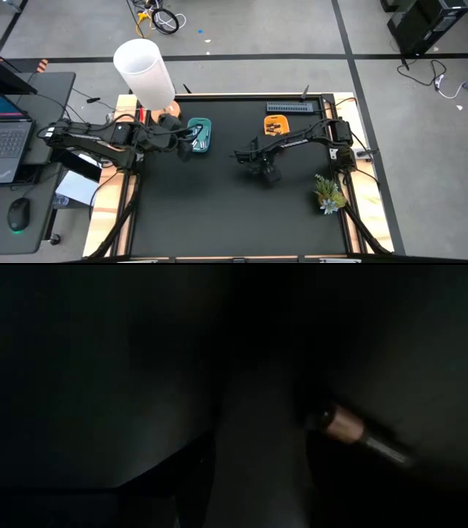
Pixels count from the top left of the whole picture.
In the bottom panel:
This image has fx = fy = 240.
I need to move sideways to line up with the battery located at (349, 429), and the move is 4.1 centimeters right.
